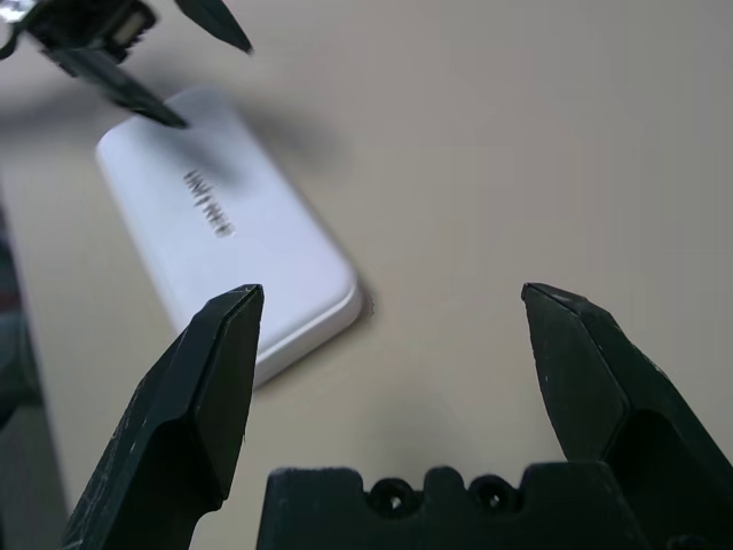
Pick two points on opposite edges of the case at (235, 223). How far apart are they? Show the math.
Real size ≈ 9.6 cm
Edges: (153, 279), (292, 185)
Size in pixels = √((292 - 153)² + (279 - 185)²) = 168 px
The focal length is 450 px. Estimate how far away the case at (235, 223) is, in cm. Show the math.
Depth = focal length × real size / size in pixels = 450 × 9.6 / 168 = 25.7 cm
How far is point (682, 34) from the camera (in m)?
0.308
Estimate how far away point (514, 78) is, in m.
0.305
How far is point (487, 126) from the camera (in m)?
0.287
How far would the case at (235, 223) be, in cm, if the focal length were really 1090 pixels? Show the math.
Depth = focal length × real size / size in pixels = 1090 × 9.6 / 168 = 62.3 cm
